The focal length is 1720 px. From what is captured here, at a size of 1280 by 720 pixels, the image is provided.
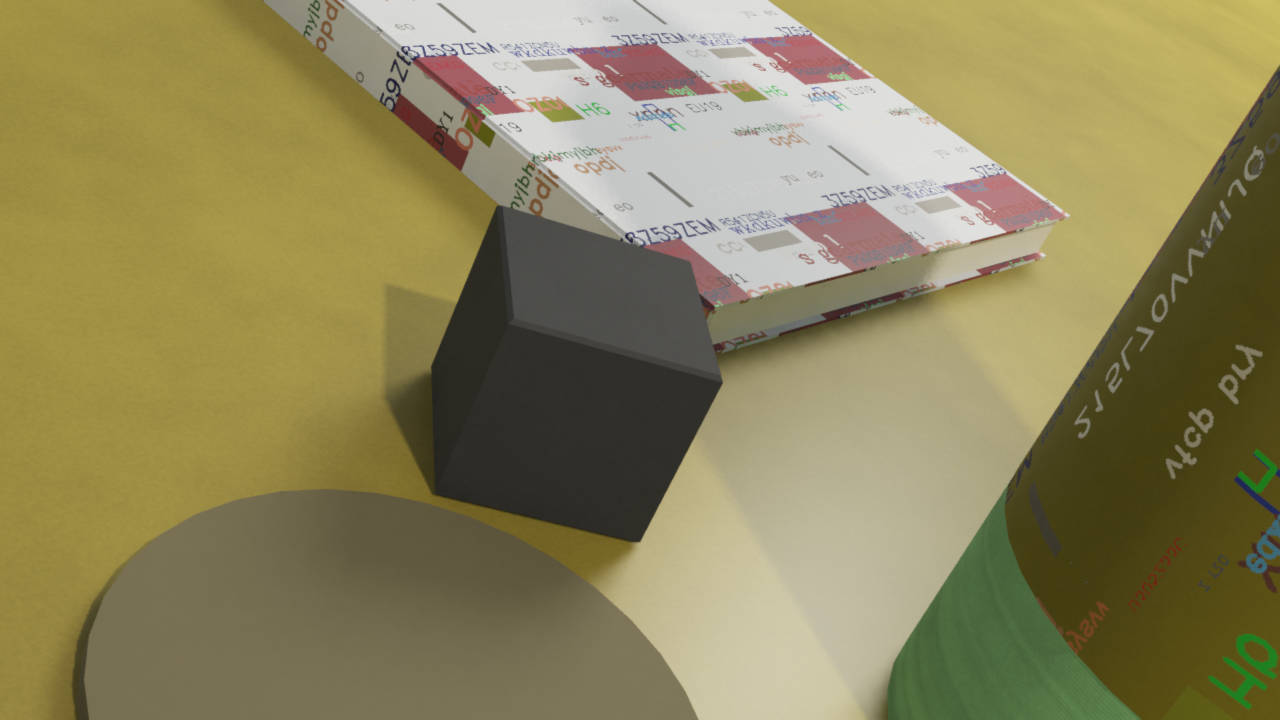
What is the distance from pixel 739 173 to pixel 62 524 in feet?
0.650

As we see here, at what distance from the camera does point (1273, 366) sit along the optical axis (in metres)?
0.214

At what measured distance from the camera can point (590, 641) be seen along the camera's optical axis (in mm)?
257

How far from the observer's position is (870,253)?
387 millimetres

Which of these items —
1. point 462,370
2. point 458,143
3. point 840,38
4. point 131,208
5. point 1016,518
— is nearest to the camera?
point 1016,518

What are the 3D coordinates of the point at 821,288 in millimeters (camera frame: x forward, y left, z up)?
(374, -40, 16)

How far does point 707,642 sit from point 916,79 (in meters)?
0.316

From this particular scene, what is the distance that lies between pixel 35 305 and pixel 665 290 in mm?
102

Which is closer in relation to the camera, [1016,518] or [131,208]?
[1016,518]

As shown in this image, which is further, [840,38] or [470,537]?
[840,38]

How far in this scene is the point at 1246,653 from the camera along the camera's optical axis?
8.69 inches

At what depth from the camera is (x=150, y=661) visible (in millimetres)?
220

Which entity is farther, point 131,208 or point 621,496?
point 131,208

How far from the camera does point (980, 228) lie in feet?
1.398

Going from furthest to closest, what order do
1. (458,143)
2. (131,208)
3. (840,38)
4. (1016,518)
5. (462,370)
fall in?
(840,38)
(458,143)
(131,208)
(462,370)
(1016,518)

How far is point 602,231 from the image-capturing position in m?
0.350

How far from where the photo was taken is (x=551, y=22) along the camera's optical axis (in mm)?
425

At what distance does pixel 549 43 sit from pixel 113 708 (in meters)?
0.239

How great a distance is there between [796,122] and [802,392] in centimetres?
10.7

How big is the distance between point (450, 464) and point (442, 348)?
1.30 inches

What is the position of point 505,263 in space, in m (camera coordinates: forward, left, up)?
(0.273, 0.021, 0.015)

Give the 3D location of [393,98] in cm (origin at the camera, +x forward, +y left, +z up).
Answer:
(38.2, 5.5, 5.8)

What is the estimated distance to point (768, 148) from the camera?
414 mm
